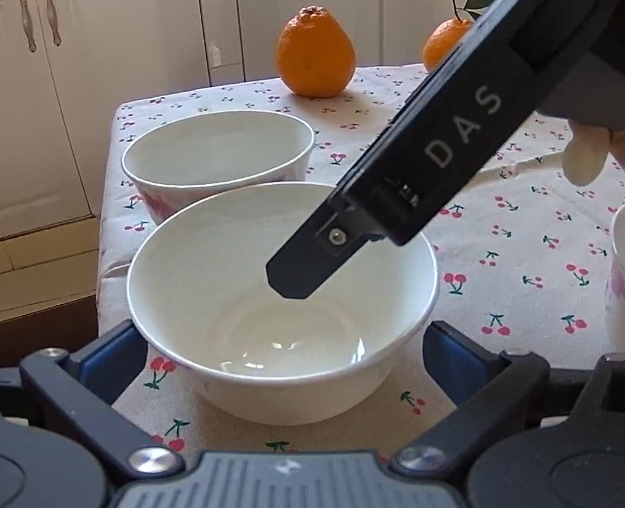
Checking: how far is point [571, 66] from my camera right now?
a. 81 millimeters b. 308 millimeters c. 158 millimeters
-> a
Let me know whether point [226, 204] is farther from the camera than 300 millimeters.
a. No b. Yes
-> a
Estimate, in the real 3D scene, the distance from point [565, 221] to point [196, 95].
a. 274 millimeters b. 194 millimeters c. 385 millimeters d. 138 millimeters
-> c
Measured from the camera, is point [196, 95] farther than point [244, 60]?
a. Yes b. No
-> b
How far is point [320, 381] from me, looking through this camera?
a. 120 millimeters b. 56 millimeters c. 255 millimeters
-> a
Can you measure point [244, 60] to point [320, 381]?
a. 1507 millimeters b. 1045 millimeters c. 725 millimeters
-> b
